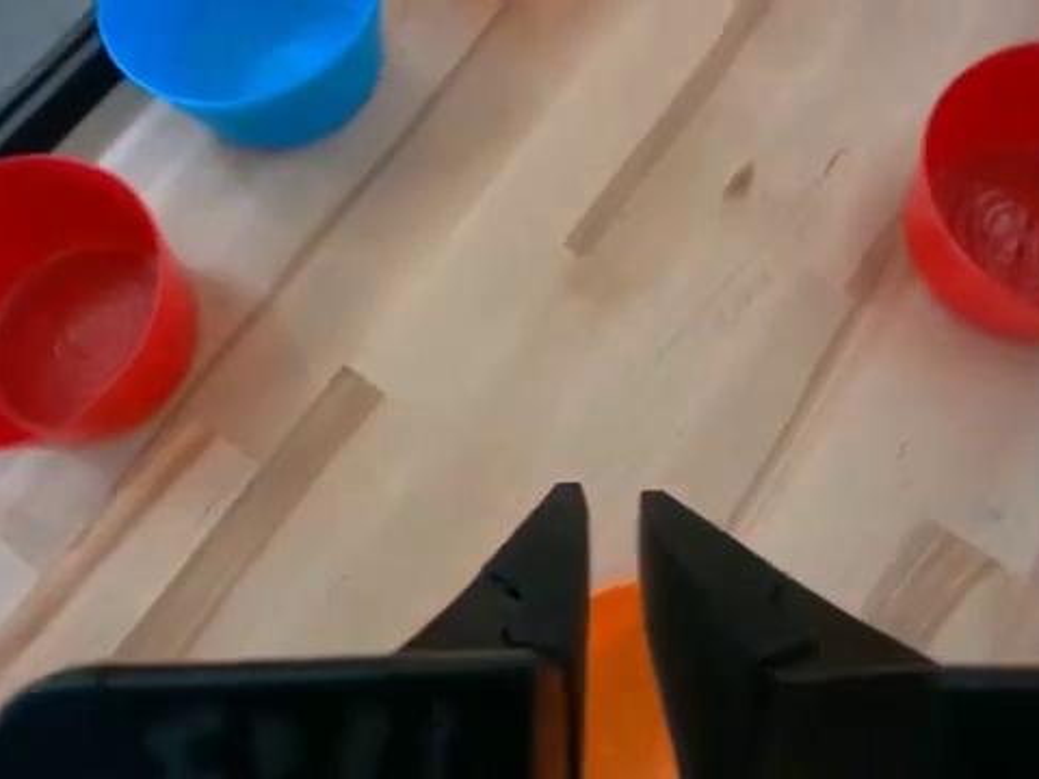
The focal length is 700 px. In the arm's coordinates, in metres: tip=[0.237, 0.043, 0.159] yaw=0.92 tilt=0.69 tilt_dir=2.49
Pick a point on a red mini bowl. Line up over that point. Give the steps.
Red mini bowl: at (27, 301)
Spot straight below the gripper: (585, 590)
Gap right in the picture ≈ -0.241 m
Gap up in the picture ≈ 0.122 m
Picture right, in the arm's axes = (cos(yaw), sin(yaw)) = (cos(0.92), sin(0.92)) = (0.606, 0.796)
Picture up, in the arm's axes = (-sin(yaw), cos(yaw)) = (-0.796, 0.606)
Move = gap right × picture right + gap up × picture up = -0.241 × (0.606, 0.796) + 0.122 × (-0.796, 0.606) = (-0.243, -0.118) m
New position = tip + move = (0.237, 0.043) + (-0.243, -0.118) = (-0.006, -0.075) m
Length of the move = √((-0.243)² + (-0.118)²) = 0.270 m
Lined up before the move (within 0.02 m)? 0.270 ≥ 0.02, so no
